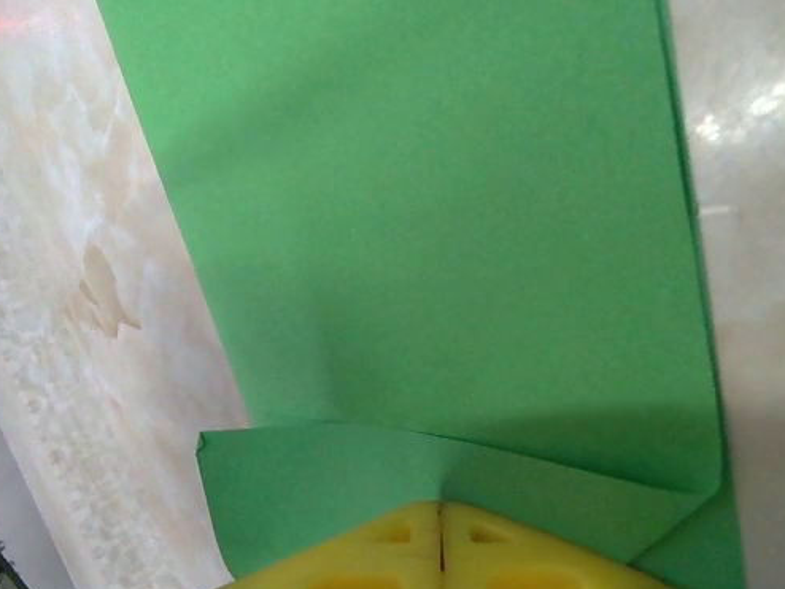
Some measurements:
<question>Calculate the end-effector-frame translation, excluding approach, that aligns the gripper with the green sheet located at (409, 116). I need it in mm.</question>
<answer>The end effector points straight at the green sheet located at (409, 116) after shifting 4 mm left and 60 mm up.</answer>
